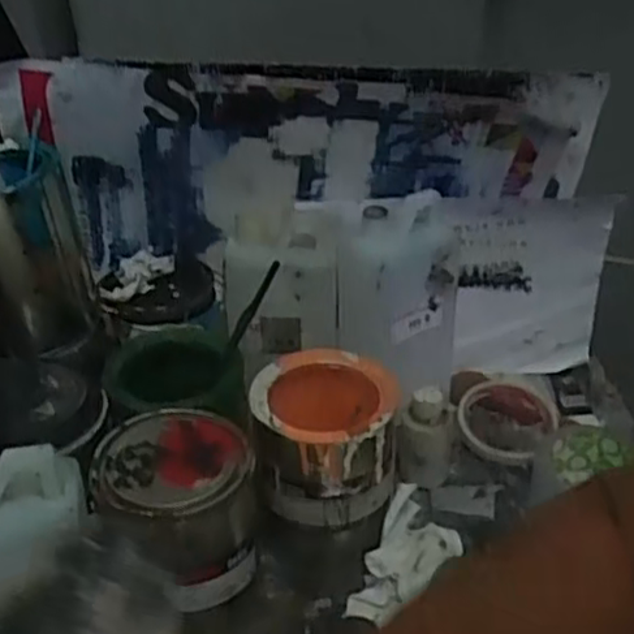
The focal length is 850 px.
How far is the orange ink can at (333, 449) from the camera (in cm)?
66.3
